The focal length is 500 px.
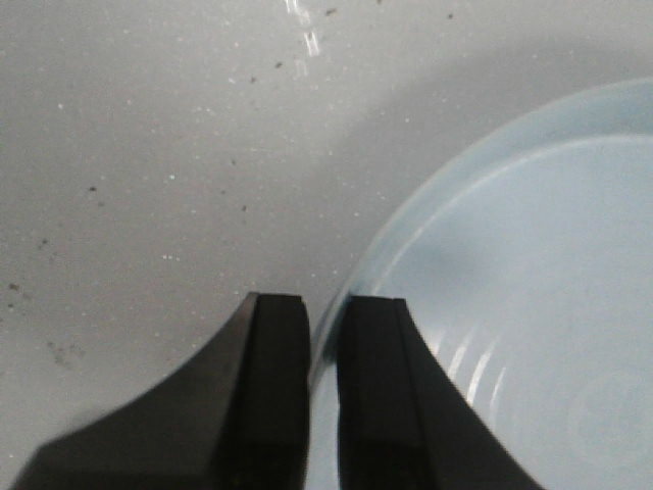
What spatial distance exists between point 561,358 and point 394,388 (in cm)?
7.5

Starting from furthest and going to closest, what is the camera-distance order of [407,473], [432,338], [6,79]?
[432,338], [6,79], [407,473]

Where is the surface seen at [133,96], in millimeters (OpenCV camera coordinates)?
(-45, -29, 116)

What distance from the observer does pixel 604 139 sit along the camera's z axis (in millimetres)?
133

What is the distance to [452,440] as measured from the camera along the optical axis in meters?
0.073

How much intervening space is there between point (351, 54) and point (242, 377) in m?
0.080

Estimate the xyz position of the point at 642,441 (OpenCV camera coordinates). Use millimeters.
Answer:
(88, 61, 141)

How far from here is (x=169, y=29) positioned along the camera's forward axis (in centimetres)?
11.6

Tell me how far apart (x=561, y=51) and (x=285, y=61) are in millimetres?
71

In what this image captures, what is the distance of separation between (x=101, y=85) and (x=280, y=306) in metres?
0.065

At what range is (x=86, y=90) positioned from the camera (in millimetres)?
115

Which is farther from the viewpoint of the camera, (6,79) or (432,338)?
(432,338)

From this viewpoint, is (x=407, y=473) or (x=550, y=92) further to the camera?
(x=550, y=92)

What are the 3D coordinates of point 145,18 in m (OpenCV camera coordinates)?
(-0.042, -0.046, 0.115)

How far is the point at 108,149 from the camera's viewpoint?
0.116 meters

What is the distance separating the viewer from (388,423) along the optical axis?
0.246ft

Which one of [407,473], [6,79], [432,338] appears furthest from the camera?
[432,338]

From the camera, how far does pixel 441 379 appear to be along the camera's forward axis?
87mm

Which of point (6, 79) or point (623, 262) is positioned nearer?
point (6, 79)

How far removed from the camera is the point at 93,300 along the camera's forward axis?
0.388 ft

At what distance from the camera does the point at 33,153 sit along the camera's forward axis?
4.49 inches

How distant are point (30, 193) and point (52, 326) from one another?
0.102ft

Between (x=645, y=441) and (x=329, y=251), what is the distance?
10.5 cm
